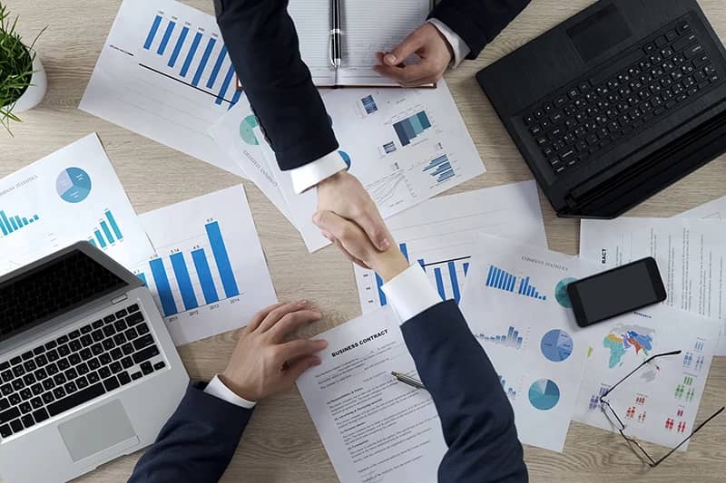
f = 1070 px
real length of the black smartphone (feet): 0.4
real length of the black keyboard located at [622, 98] (feet): 0.9
real length of the printed document located at [456, 236] (feet): 0.9
the black smartphone - width (feet): 0.2
the white shirt cuff located at [411, 293] grip opening (feet): 0.2
